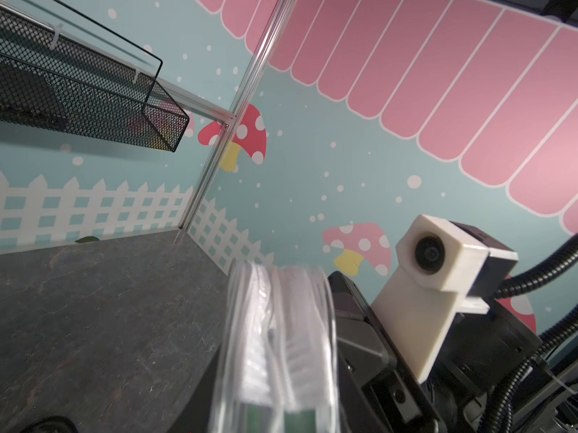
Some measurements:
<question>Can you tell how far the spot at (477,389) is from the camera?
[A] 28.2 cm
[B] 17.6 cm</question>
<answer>B</answer>
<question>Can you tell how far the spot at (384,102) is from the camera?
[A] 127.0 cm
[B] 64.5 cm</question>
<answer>B</answer>
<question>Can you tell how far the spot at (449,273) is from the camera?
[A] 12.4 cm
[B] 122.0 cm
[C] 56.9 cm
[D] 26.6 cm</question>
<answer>A</answer>
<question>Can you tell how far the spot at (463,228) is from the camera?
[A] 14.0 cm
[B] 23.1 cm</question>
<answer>A</answer>
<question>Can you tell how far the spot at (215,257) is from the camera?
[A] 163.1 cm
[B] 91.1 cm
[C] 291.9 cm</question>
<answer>B</answer>
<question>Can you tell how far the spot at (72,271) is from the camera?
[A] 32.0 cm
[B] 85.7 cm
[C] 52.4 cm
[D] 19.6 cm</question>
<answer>C</answer>
